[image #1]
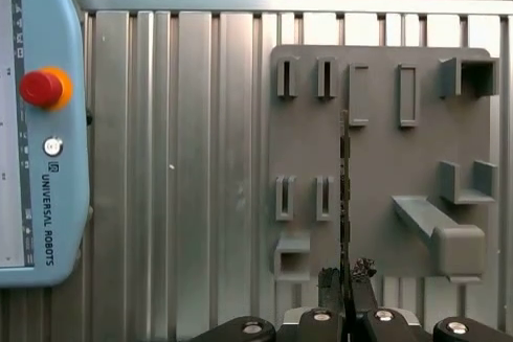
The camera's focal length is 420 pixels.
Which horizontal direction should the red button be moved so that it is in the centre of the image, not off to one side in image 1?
Right.
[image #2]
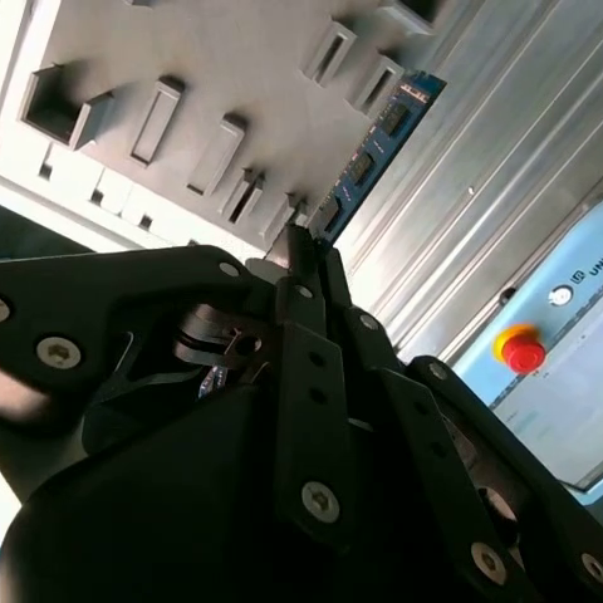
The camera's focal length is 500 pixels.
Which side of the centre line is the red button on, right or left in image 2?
Right.
